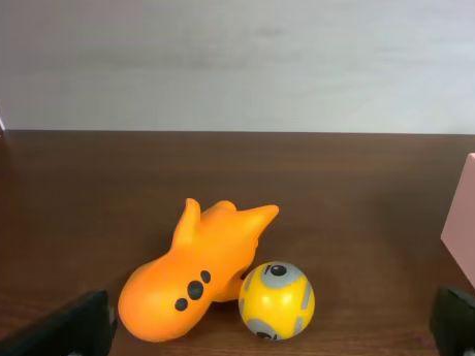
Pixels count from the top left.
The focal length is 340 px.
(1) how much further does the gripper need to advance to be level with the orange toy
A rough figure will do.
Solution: 12 cm along the approach axis.
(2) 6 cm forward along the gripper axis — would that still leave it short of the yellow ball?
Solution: Yep.
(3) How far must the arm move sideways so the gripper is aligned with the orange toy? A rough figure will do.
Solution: Just about 6 cm left.
